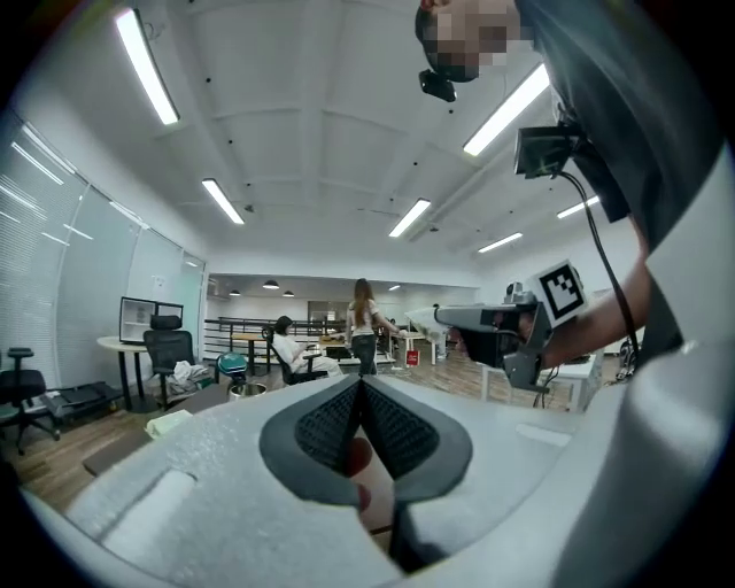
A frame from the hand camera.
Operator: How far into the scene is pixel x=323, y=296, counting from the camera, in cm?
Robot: 571.2 cm.
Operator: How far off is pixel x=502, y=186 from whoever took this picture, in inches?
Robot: 99.6 in.
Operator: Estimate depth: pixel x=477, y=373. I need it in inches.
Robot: 116.4 in.
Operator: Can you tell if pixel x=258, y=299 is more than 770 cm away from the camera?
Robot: No.
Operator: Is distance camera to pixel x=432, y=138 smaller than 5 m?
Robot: Yes.
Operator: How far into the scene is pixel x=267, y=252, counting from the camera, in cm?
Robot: 392.9 cm.
